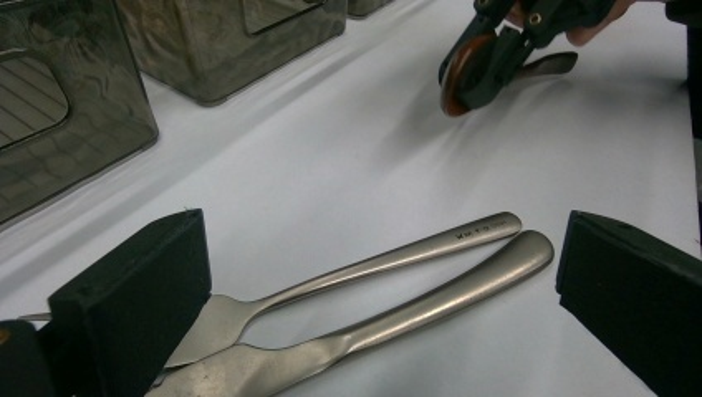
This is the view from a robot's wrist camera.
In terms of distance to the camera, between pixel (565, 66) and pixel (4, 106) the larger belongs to pixel (565, 66).
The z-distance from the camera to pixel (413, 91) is 25.1 cm.
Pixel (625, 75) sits 29.9 cm from the camera.
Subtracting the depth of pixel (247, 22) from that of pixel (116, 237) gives -5.4 cm.
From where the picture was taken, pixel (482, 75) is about 17.9 cm away.
